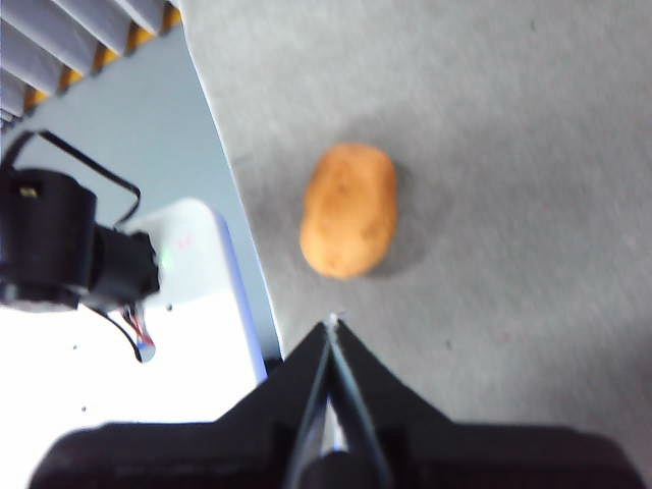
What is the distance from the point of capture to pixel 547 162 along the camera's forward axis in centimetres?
30.7

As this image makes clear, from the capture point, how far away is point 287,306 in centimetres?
34.1

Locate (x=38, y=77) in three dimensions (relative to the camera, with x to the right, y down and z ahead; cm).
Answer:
(-92.4, -51.6, 143.7)

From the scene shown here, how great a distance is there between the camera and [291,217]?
35.5 cm

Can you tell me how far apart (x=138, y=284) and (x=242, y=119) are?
0.159m

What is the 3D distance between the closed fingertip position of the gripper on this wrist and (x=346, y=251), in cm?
15.1

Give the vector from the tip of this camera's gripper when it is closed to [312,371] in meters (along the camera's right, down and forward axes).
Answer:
(-0.005, 0.002, -0.036)

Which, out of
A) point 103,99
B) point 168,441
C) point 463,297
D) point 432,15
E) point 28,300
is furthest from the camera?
point 103,99

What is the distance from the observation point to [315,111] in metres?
0.368

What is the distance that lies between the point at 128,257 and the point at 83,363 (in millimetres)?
106

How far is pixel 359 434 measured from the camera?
0.088m

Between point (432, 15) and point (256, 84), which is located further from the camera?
point (256, 84)

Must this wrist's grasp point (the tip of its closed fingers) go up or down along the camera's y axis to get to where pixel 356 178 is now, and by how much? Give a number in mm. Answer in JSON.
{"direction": "up", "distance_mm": 66}

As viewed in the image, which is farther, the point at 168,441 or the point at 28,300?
the point at 28,300

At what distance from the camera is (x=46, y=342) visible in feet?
1.284

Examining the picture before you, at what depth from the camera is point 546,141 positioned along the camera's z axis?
0.310 metres

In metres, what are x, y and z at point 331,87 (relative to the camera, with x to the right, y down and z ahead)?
(-0.002, -0.125, 0.369)

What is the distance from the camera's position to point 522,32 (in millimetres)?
330

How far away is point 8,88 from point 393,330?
1659 mm

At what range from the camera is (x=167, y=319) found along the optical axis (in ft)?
1.195

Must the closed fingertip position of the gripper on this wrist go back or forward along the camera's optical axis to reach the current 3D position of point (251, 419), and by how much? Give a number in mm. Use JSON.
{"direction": "back", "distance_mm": 55}

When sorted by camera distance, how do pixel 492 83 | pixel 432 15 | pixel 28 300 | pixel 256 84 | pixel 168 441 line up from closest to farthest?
pixel 168 441 < pixel 28 300 < pixel 492 83 < pixel 432 15 < pixel 256 84

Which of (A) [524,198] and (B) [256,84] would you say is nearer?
(A) [524,198]

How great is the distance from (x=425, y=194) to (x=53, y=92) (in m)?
1.621

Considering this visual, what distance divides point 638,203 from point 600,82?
86 millimetres

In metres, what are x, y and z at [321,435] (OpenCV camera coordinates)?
(-0.003, 0.047, 0.113)

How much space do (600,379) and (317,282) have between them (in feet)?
0.621
